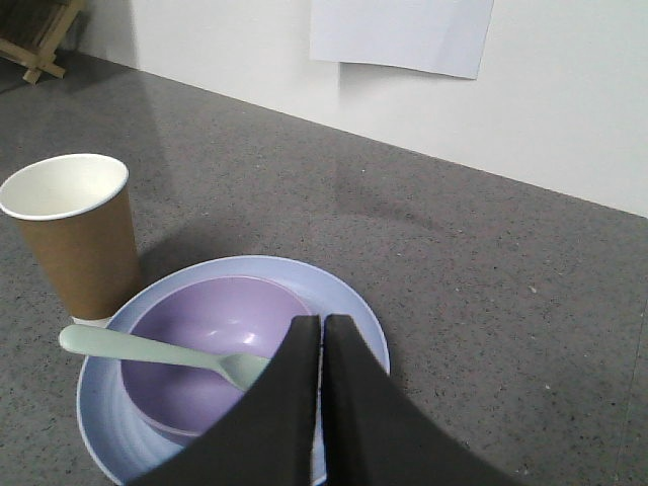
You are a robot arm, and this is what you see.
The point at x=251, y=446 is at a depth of 2.6 inches.
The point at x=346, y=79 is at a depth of 27.5 inches.
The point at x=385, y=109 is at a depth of 27.1 inches.
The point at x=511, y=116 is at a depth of 23.6 inches.
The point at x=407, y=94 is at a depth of 25.9 inches.
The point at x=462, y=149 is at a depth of 25.8 inches.
